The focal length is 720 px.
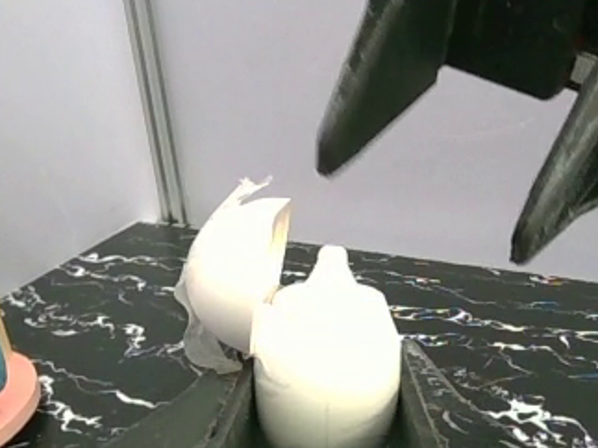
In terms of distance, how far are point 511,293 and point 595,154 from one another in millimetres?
611

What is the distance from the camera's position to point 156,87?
1023mm

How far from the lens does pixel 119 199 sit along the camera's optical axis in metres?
1.024

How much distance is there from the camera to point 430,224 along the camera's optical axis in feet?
2.945

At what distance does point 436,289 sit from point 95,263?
0.436 m

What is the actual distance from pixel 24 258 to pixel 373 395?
0.857 meters

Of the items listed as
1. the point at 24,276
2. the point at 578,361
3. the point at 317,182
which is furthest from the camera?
the point at 317,182

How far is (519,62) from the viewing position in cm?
22.2

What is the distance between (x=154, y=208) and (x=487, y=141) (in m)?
0.512

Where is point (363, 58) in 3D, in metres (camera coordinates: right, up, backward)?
(0.017, 0.043, -0.190)

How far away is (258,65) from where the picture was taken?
94.1cm

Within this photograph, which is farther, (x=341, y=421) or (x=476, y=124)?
(x=476, y=124)

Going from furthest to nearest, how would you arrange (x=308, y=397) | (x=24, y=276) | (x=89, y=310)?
(x=24, y=276) > (x=89, y=310) > (x=308, y=397)

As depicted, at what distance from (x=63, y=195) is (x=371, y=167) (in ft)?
1.286

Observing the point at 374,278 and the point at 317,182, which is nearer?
the point at 374,278

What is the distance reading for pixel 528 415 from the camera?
56.5 cm

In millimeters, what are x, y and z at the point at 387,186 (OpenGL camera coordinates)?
(113, 47, -909)

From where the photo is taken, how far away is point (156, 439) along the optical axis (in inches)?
3.60

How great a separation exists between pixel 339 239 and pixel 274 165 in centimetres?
13.4

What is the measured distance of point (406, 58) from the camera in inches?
8.13

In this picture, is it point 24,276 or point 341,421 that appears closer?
point 341,421

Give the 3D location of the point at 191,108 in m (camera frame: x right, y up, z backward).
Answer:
(-0.147, 0.159, -1.020)

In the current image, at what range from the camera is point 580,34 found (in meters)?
0.209
